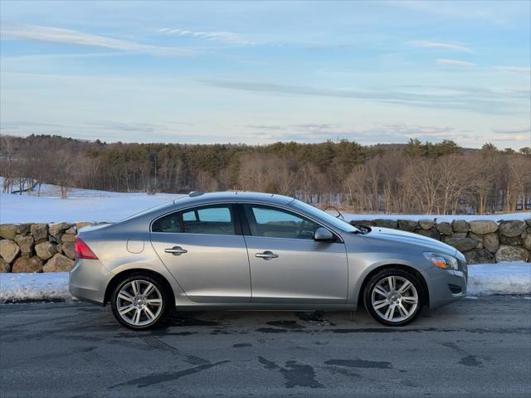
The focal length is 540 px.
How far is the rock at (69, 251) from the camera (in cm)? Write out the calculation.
Endpoints: (71, 242), (71, 259)
Actual size ≈ 31.4 cm
Size in pixels = 259 - 242 = 17 px
Distance from the camera = focal length * actual size / size in pixels = 540 * 31.4 / 17 = 997.4 cm
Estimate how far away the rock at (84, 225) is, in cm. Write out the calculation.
Endpoints: (76, 231), (92, 222)
Actual size ≈ 32.3 cm
Size in pixels = sqrt((92 - 76)^2 + (231 - 222)^2) = 18 px
Distance from the camera = focal length * actual size / size in pixels = 540 * 32.3 / 18 = 969.0 cm
